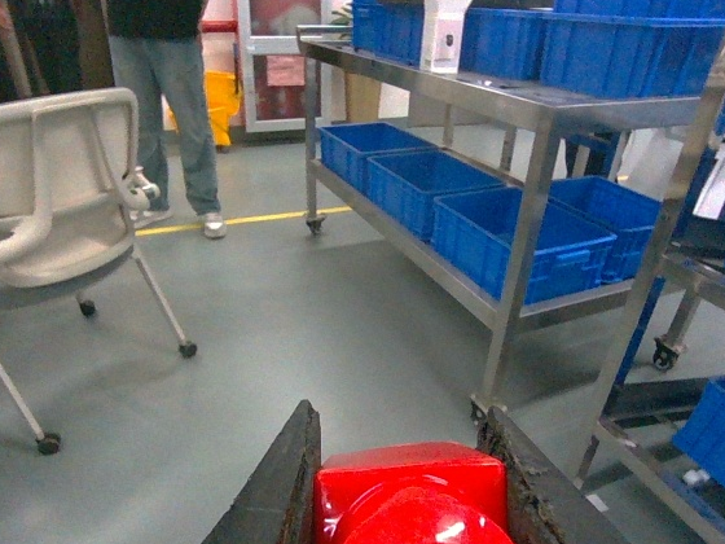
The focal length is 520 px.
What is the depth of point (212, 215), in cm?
257.7
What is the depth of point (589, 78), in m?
1.246
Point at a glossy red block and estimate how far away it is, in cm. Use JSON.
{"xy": [413, 518], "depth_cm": 7.1}
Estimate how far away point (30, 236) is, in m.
1.144
